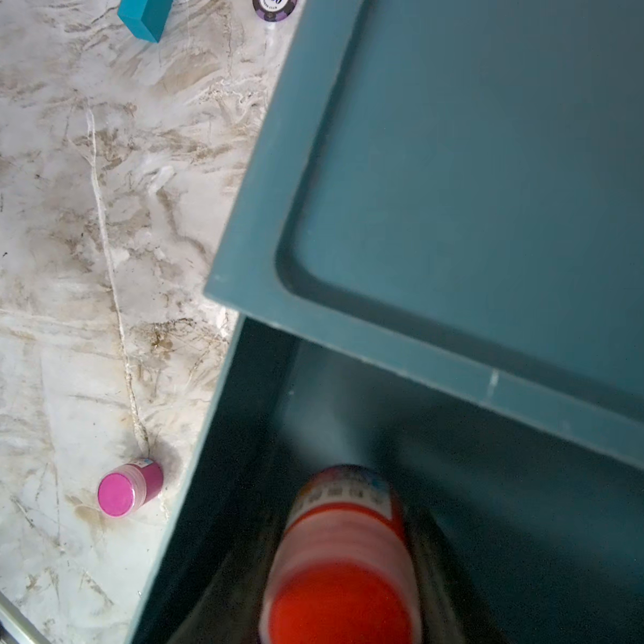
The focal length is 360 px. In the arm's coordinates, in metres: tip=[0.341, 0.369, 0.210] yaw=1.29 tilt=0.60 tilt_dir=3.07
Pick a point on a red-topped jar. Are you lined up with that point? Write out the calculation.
Red-topped jar: at (338, 602)
Going straight down, the gripper lands at: (345, 525)
Gap right in the image ≈ 0.003 m
Gap up in the image ≈ 0.000 m
Image right, in the arm's axes = (cos(yaw), sin(yaw)) = (cos(1.29), sin(1.29)) = (0.277, 0.961)
Image up, in the arm's axes = (-sin(yaw), cos(yaw)) = (-0.961, 0.277)
Move = gap right * image right + gap up * image up = 0.003 * (0.277, 0.961) + 0.000 * (-0.961, 0.277) = (0.001, 0.003) m
New position = tip + move = (0.341, 0.369) + (0.001, 0.003) = (0.342, 0.372) m
Length of the move = sqrt(0.001^2 + 0.003^2) = 0.003 m
Lined up (within 0.02 m)? 0.003 < 0.02, so yes
